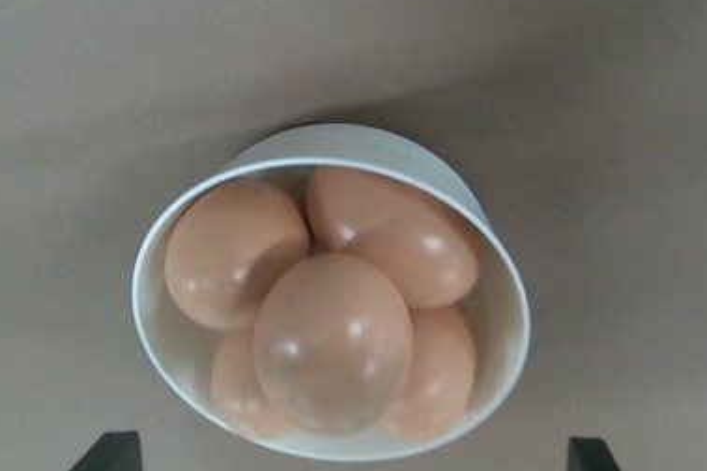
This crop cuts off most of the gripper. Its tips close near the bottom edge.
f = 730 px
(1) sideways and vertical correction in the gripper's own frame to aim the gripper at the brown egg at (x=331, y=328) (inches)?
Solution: 0.3 inches to the left, 0.9 inches up.
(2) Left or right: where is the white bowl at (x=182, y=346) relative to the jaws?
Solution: Left.
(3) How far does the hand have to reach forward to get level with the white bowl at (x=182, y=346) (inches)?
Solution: ~2.9 inches.
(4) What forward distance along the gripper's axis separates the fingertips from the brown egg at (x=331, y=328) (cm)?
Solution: ~2.4 centimetres.
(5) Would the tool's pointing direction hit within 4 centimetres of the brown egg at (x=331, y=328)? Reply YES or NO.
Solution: YES.
